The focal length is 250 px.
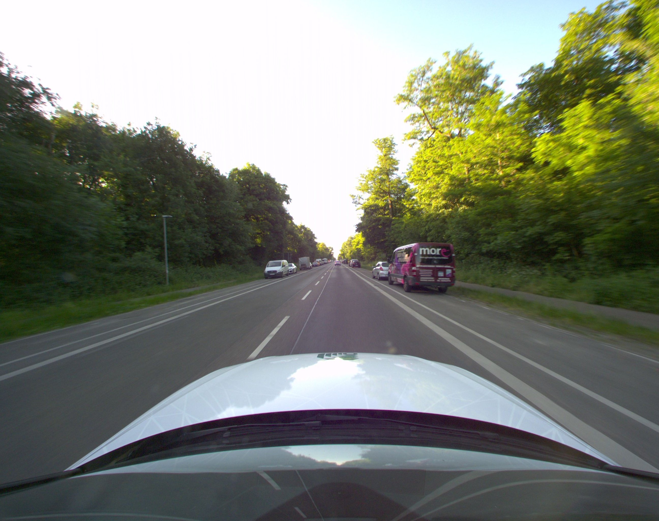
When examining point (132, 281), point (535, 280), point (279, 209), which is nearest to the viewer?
point (535, 280)

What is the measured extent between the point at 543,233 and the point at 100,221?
861 inches

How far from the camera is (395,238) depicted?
41.1 metres

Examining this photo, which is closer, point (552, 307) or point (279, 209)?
point (552, 307)

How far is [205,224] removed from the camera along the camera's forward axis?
25812 millimetres

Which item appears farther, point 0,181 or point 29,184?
point 29,184

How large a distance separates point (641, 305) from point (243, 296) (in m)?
13.8

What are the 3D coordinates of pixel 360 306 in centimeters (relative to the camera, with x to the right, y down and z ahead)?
(88, 155, 813)

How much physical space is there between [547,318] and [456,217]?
45.6ft

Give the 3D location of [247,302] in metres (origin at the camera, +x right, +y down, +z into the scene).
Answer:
(-3.40, 1.67, 9.65)

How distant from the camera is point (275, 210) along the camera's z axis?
41.8m

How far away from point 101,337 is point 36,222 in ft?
28.3

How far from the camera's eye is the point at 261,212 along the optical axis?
4004cm

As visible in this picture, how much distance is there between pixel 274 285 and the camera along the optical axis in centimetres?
1636

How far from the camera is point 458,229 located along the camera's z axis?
1731 cm

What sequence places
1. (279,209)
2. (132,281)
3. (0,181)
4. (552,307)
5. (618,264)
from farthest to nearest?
(279,209), (132,281), (618,264), (0,181), (552,307)

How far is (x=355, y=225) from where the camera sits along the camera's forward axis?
164 feet

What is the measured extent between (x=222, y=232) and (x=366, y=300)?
25247 mm

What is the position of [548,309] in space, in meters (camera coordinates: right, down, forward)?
(6.15, 1.44, 7.08)

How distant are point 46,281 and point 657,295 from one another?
2297 centimetres

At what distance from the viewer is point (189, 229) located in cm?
2041

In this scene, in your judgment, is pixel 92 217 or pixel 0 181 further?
pixel 92 217

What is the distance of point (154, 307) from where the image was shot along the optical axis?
9.73 m
